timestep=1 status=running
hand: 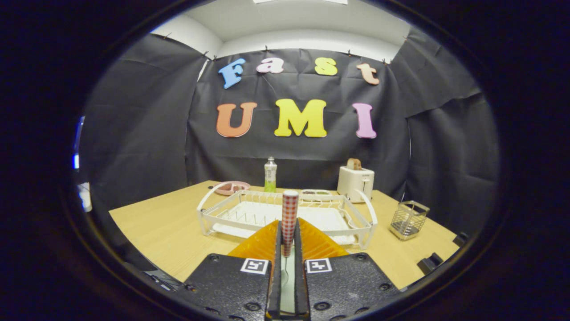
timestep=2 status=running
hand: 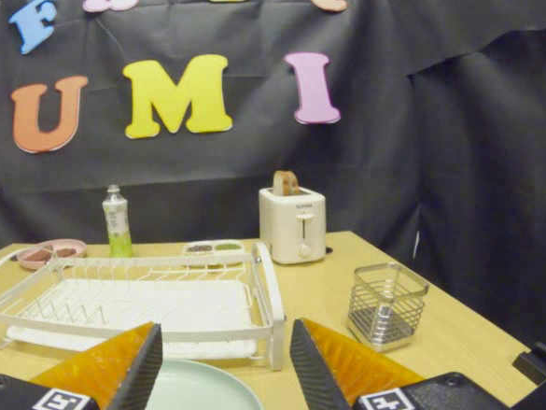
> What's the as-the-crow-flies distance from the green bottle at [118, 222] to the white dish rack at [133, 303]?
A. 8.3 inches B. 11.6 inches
B. 11.6 inches
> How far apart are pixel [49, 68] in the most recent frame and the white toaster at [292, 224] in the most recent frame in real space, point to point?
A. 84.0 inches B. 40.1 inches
B. 40.1 inches
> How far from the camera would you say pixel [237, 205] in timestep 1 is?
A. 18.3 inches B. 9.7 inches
A. 18.3 inches
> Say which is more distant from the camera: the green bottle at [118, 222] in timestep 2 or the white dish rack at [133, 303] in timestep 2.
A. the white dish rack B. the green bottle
B. the green bottle
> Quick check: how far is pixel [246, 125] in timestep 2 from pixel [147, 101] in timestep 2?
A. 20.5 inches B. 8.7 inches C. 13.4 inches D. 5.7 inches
C. 13.4 inches
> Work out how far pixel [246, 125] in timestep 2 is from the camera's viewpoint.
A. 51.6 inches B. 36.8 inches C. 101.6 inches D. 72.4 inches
B. 36.8 inches
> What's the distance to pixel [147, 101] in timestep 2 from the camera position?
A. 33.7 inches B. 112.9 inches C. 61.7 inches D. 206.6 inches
A. 33.7 inches
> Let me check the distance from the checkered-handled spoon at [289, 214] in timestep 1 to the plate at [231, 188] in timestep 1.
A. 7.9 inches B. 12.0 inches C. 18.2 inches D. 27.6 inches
D. 27.6 inches
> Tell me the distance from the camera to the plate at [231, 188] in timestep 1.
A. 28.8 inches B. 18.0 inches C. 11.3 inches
A. 28.8 inches
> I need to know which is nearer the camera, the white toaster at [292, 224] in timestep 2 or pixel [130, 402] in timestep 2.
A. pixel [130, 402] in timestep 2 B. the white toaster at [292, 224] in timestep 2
A. pixel [130, 402] in timestep 2
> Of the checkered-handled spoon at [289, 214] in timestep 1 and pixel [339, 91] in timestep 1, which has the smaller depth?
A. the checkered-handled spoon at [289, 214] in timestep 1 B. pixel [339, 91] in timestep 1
A. the checkered-handled spoon at [289, 214] in timestep 1
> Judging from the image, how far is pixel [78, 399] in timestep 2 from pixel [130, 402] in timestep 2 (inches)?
0.9 inches
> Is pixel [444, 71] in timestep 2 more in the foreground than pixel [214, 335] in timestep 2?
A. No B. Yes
A. No
